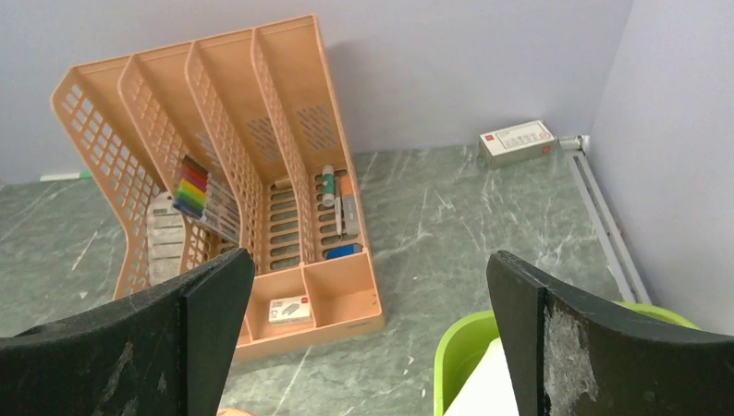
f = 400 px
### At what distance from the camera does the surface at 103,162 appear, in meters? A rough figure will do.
About 0.54 m.

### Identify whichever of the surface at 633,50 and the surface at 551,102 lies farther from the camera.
The surface at 551,102.

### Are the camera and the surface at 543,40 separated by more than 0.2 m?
Yes.

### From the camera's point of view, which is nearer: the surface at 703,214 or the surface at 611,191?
The surface at 703,214.

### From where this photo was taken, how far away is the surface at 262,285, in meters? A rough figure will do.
About 0.50 m.

